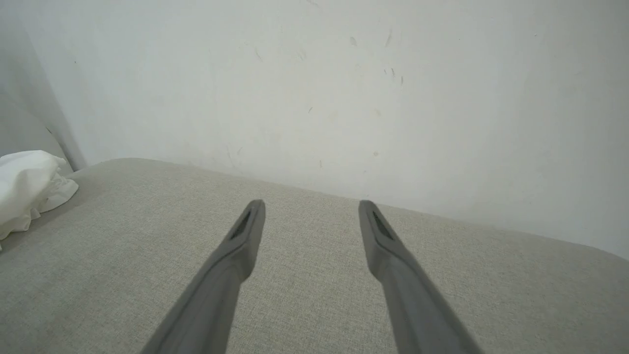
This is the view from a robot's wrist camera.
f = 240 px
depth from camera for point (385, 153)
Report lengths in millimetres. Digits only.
516
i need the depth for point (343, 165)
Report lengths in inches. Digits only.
22.2
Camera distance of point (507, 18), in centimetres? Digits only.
35.1
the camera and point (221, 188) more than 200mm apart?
Yes.
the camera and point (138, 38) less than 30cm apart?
No.
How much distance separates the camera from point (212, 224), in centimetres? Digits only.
34.0
